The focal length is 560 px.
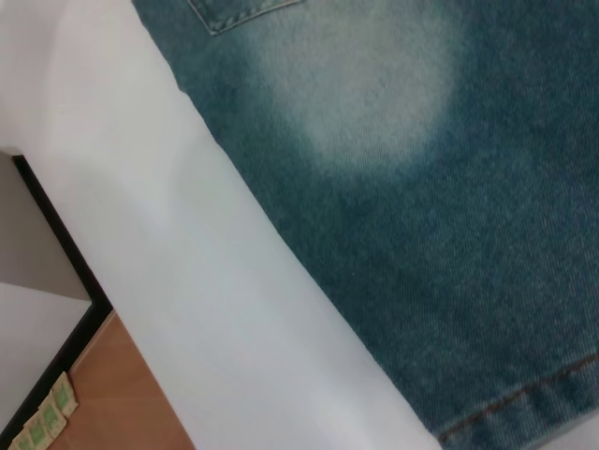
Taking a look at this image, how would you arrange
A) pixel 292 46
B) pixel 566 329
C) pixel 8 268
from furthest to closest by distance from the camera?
pixel 8 268
pixel 292 46
pixel 566 329

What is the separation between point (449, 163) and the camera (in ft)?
0.784

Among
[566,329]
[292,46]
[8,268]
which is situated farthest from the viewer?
[8,268]

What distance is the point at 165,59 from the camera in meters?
0.367

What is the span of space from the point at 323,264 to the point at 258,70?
12.6 cm

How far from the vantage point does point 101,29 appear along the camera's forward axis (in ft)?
1.429

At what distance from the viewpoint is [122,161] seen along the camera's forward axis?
37.0 centimetres

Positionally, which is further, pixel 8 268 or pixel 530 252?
pixel 8 268

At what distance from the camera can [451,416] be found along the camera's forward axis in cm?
20.6

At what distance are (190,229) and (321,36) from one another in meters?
0.126

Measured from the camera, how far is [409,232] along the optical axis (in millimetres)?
239

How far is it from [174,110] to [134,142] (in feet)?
0.122

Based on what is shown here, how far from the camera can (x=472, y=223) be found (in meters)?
0.226

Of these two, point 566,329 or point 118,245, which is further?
point 118,245

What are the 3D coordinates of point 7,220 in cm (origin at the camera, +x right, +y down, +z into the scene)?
(-80.6, -1.5, 154.9)

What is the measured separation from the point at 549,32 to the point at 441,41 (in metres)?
0.047

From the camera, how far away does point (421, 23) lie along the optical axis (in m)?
0.268

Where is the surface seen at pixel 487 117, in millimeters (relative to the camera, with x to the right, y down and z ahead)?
(75, -45, 236)

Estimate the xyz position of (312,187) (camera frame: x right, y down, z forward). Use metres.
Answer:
(0.003, -0.019, 0.276)

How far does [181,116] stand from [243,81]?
0.051 meters

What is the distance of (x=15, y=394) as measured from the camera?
1.459m

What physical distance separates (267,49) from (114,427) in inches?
47.53

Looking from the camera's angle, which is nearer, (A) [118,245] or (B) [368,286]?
(B) [368,286]
